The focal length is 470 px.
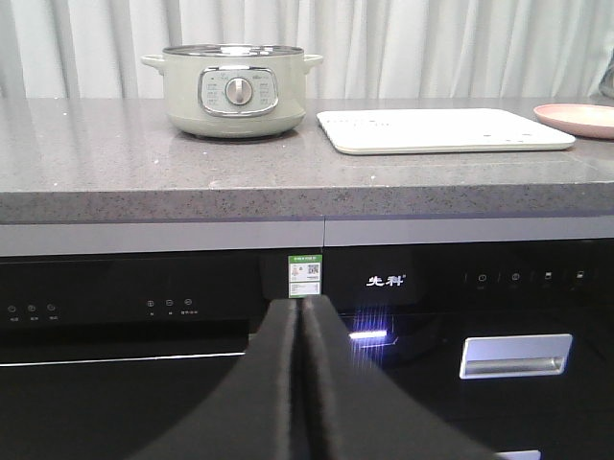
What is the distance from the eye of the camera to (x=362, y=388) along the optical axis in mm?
76

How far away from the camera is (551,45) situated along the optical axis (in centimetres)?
117.9

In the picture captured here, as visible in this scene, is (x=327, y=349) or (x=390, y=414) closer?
(x=390, y=414)

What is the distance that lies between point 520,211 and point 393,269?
17.7 centimetres

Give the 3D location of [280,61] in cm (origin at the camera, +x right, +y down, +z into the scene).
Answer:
(-2.4, -22.8, 73.8)

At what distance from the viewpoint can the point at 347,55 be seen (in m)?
1.148

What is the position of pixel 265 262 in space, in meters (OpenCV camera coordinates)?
(-0.041, 0.071, 0.629)

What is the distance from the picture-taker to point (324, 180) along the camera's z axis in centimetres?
60.6

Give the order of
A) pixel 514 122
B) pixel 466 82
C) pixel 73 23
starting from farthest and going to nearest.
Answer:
pixel 466 82
pixel 73 23
pixel 514 122

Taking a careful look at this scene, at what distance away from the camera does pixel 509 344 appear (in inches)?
27.96

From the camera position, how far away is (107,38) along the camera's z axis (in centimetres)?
110.4

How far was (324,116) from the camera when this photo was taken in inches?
36.29

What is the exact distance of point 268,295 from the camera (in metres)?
0.650

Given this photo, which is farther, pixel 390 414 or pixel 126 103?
pixel 126 103

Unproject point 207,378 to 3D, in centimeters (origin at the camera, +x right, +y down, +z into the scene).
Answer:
(-12.5, 24.0, 67.5)

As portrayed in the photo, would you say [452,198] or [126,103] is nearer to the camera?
[452,198]

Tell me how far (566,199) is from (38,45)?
1120 millimetres

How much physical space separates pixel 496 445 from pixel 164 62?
2.701 ft

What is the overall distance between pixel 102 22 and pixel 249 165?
680 millimetres

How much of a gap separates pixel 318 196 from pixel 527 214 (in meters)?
0.275

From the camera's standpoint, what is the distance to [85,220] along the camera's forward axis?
1.901ft

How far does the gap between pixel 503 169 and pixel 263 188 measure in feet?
1.084

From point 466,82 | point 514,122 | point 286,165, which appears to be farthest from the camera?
point 466,82
